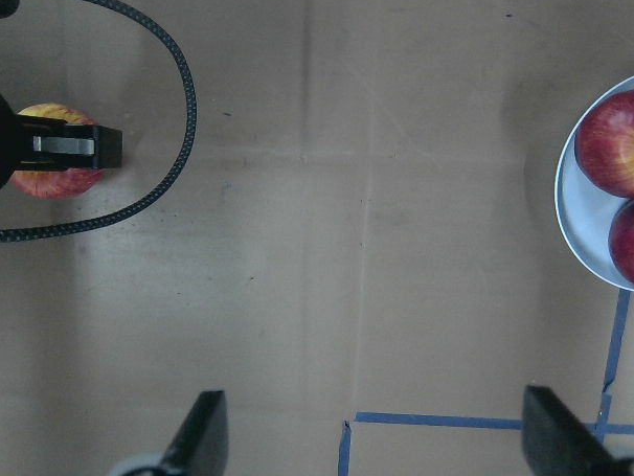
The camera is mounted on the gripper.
How far forward until the jaws are level with the apple at column 623, row 133?

0.184 m.

What is the lateral distance, with direction, from the gripper tips to the apple at column 623, row 133?

0.186 m right.

Vertical misalignment, gripper frame, to the apple at column 623, row 133: how much and which way?

0.105 m up.

